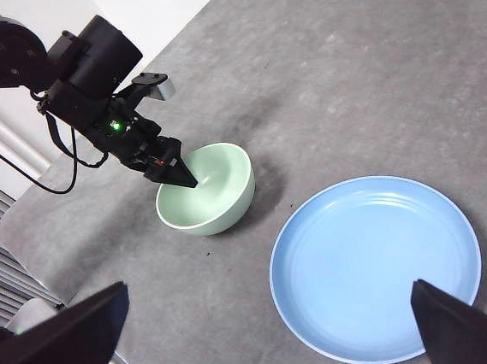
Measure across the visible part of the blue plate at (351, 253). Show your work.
Actual size: about 19.5 cm
Edges: (301, 340), (443, 196)
Size in pixels = sqrt((443 - 301)^2 + (340 - 196)^2) = 202 px
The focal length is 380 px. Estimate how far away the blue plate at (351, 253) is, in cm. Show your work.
Depth = focal length * actual size / size in pixels = 380 * 19.5 / 202 = 36.7 cm
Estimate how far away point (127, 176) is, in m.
0.65
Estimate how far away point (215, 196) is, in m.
0.53
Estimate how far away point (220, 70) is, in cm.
73.7
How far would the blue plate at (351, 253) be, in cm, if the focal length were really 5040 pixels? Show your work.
Depth = focal length * actual size / size in pixels = 5040 * 19.5 / 202 = 486.5 cm
